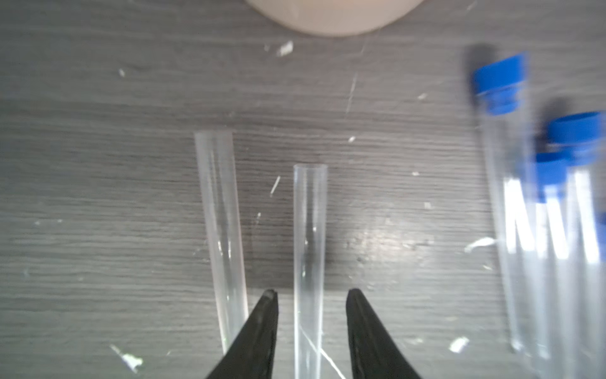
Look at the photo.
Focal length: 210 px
fingers -> the test tube at (213, 142): lateral, vertical, depth?
[a] right by 4.3 cm, then down by 5.9 cm, then forward by 3.4 cm [b] left by 4.3 cm, then up by 5.9 cm, then forward by 3.4 cm [c] left by 4.3 cm, then down by 5.9 cm, then forward by 3.4 cm [d] right by 4.3 cm, then up by 5.9 cm, then forward by 3.4 cm
b
If the gripper moves 1 cm in the direction it points, is it still short of the blue stopper at (552, 162), or not?
[a] Yes [b] No
a
What side-to-side motion aligns the claw with the blue stopper at (552, 162)?
[a] right by 10.7 cm [b] left by 10.7 cm
a
wrist cam says up or down from the gripper's centerline for the blue stopper at (552, 162)?
[a] up [b] down
a
